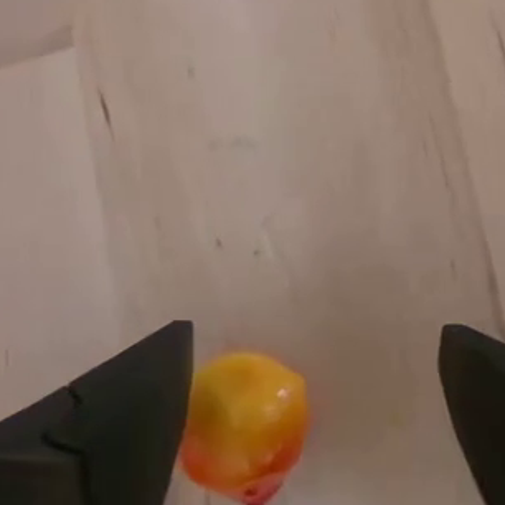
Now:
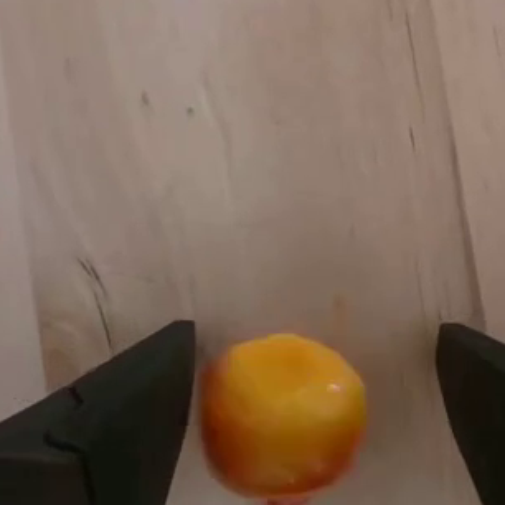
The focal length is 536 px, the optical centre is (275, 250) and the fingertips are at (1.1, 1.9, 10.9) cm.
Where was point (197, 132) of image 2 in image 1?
[262, 269]
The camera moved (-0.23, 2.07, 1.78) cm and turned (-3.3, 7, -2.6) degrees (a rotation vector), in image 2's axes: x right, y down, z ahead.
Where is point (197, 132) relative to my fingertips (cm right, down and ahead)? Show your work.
In image 1: (262, 269)
Lens distortion: small
Corrected for the turn = (262, 269) rotated by (3.3, -7, 2.6) degrees = (196, 236)
Disparity in y = 236 − 132 = 104 px
Pixels from centre = 236 − 250 = -14 px
Depth = (focal length × move down − pixels from centre × move ahead) / disparity = (536 × 2.07 − (-14) × 1.78) / 104 = (1109.52 − (-24.92)) / 104 = 1134.44 / 104 = 10.9 cm
Right of the camera = (x − centre x) × depth / focal length = (197 − 275) × 10.9 / 536 = -1.6 cm
Down from the camera = (y − centre y) × depth / focal length = (132 − 250) × 10.9 / 536 = -2.4 cm
From the fingertips = (right, down, depth) − fingertips = (-1.6, -2.4, 10.9) − (1.1, 1.9, 10.9) = (-2.7, -4.3, 0.0) cm
Is that point where the fingertips would close? no
